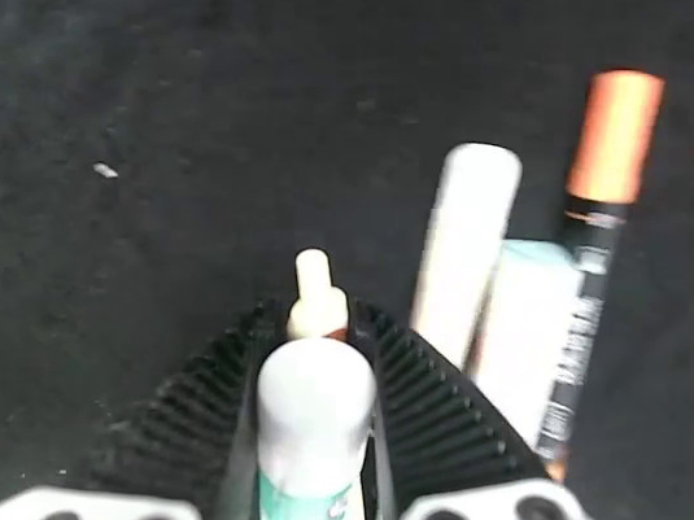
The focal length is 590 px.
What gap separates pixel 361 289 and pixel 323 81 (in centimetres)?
5.2

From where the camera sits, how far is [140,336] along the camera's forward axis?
0.516 feet

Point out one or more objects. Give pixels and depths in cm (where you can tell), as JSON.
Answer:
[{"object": "orange-capped pen", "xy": [603, 186], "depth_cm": 13.6}, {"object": "white stick", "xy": [468, 231], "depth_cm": 14.1}, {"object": "white cap", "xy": [314, 411]}, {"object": "pale teal block", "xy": [522, 328], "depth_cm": 13.8}]

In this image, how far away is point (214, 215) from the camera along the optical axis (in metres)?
0.14

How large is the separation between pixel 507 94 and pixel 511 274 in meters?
0.04

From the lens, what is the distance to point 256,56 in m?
0.13

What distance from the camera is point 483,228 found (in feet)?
0.46

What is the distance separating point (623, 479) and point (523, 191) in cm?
9.6

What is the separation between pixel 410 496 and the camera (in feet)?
0.27

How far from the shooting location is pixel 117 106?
13.2 cm

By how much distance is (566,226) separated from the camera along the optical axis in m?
0.14

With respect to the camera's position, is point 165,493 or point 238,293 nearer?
point 165,493

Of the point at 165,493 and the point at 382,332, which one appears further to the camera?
the point at 382,332

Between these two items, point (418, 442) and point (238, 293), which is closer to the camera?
point (418, 442)

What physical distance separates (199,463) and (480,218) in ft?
0.28

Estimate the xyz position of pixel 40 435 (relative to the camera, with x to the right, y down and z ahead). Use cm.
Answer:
(-8.8, 5.0, 17.2)

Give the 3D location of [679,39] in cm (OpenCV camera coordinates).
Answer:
(7.0, -4.7, 12.3)

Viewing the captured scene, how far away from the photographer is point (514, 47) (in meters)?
0.12
